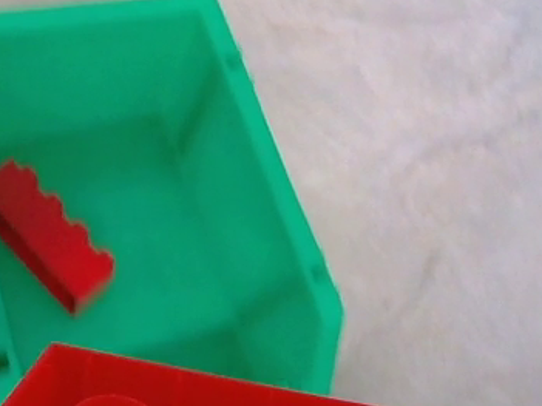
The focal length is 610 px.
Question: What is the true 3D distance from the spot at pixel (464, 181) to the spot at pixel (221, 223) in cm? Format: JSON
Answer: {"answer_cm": 16.2}

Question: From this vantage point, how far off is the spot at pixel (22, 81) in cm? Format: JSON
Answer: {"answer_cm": 23.4}

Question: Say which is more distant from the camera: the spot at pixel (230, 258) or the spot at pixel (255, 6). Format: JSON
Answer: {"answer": "spot at pixel (255, 6)"}

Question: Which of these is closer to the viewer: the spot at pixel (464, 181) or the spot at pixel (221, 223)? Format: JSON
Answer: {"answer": "spot at pixel (221, 223)"}

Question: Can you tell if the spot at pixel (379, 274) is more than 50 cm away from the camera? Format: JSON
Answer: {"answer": false}

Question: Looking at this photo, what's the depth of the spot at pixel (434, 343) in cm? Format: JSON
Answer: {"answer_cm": 31.5}

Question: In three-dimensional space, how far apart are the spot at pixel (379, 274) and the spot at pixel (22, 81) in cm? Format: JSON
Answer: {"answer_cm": 19.5}

